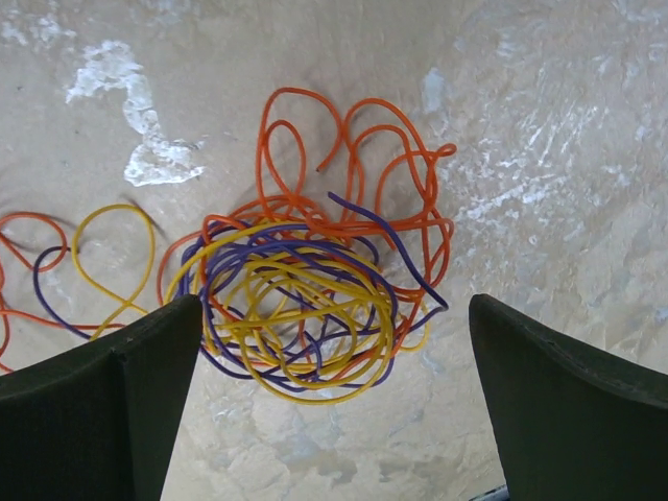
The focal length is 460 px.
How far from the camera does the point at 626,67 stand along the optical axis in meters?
0.167

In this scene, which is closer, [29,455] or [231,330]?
[29,455]

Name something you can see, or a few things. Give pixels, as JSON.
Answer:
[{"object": "cables", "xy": [306, 303]}]

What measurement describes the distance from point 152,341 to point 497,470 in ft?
0.711

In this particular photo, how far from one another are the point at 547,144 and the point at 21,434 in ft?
0.610

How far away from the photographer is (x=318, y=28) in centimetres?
16.6

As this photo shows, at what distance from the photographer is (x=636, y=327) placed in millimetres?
209

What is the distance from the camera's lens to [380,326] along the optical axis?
0.191 meters

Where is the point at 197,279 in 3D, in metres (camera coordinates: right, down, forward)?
(-0.060, 0.013, 0.199)

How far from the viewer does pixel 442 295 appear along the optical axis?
0.206m

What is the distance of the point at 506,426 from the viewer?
0.116 metres

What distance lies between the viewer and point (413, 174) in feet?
0.609

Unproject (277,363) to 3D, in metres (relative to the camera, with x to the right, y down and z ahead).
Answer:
(-0.026, 0.052, 0.208)

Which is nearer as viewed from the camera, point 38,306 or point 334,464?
point 38,306

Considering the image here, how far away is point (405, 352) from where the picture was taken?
219 mm

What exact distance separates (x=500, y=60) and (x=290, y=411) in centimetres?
18.9

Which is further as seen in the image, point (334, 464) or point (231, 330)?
point (334, 464)

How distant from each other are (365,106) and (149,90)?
8.4cm
